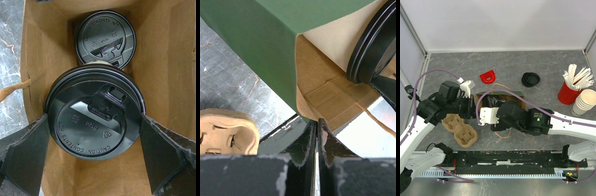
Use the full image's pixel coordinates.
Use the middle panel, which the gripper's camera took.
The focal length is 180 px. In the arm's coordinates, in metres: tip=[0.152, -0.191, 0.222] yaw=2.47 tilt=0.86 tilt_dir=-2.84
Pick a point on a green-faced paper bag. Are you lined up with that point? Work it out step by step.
Green-faced paper bag: at (265, 45)
Where the gripper would land if lowered straight down: (254, 88)
Gap right in the picture: about -0.041 m (as if seen from straight overhead; perspective puts the point's pixel right of the landing spot)
Gap up in the picture: about 0.059 m
Picture right, in the arm's axes = (cos(yaw), sin(yaw)) = (cos(2.47), sin(2.47)) = (-0.783, 0.622)
Picture up, in the arm's axes = (-sin(yaw), cos(yaw)) = (-0.622, -0.783)
Move = gap right * picture right + gap up * picture up = -0.041 * (-0.783, 0.622) + 0.059 * (-0.622, -0.783) = (-0.005, -0.072) m
New position = tip + move = (0.152, -0.191) + (-0.005, -0.072) = (0.147, -0.263) m
Length of the move = sqrt((-0.005)^2 + (-0.072)^2) = 0.072 m
Lined up (within 0.02 m)? 0.072 >= 0.02, so no
